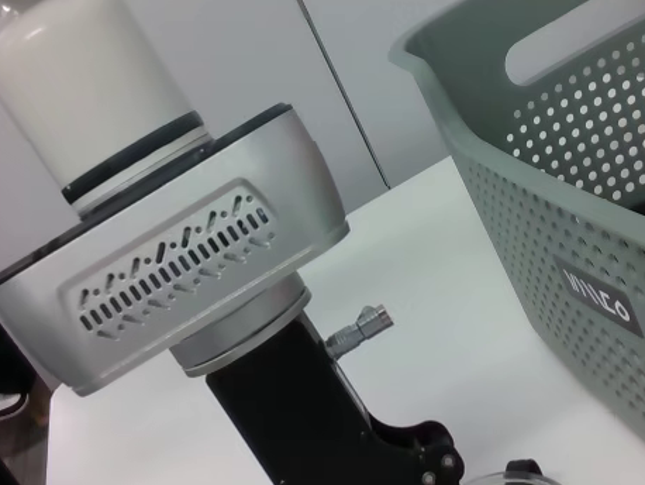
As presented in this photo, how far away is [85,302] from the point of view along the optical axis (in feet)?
0.908

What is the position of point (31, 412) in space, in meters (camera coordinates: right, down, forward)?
(-0.763, 0.445, 2.308)

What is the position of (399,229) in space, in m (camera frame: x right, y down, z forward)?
(0.063, -0.011, 0.699)

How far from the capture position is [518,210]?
378 mm

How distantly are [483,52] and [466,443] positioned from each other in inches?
8.45

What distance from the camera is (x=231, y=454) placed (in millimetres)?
545

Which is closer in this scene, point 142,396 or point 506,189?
point 506,189

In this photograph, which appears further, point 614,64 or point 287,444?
point 614,64

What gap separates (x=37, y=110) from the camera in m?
0.284

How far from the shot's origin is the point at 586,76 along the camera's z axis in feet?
1.643

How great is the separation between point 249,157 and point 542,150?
28.0 centimetres

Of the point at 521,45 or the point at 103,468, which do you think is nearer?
the point at 103,468

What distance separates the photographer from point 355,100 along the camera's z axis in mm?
798

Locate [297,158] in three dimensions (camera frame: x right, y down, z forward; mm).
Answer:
(-8, -28, 280)

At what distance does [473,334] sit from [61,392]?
38.3cm

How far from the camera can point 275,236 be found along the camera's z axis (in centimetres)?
28.0

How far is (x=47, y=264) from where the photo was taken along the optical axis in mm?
273

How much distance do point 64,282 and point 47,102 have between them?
59 millimetres

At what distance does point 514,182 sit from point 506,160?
14mm

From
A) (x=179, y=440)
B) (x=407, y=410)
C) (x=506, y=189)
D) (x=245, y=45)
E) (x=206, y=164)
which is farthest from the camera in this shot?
(x=245, y=45)

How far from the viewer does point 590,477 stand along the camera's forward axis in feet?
1.296

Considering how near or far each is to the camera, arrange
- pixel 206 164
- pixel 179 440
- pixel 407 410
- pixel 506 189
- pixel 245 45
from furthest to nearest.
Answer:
pixel 245 45 → pixel 179 440 → pixel 407 410 → pixel 506 189 → pixel 206 164

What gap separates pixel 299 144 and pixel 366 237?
1.432ft
